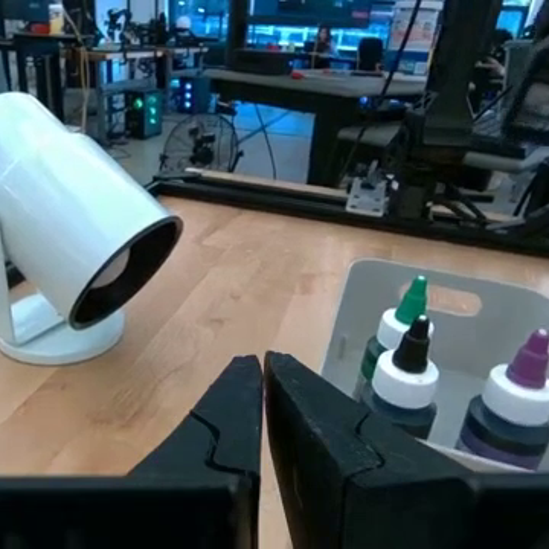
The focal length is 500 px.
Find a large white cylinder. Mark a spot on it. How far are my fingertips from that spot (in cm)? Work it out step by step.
Where the fingertips would meet: at (256, 366), depth: about 11.0 cm
Large white cylinder: at (90, 235), depth: about 31.6 cm
Forward = object depth - fingertip depth = 31.6 - 11.0 = 20.6 cm
Right of the fingertips: about -8.7 cm
Down from the fingertips: about -4.8 cm
Straight-line distance = sqrt(forward^2 + right^2 + down^2) = sqrt(20.6^2 + (-8.7)^2 + (-4.8)^2) = 22.9 cm
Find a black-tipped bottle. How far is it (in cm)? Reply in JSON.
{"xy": [406, 372], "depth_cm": 22.9}
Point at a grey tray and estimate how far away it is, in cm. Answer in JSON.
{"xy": [514, 313], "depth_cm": 35.9}
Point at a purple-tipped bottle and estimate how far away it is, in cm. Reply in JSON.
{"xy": [507, 432], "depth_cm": 22.1}
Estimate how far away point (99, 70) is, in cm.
402.2
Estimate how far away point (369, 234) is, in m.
0.672
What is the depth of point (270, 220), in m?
0.696
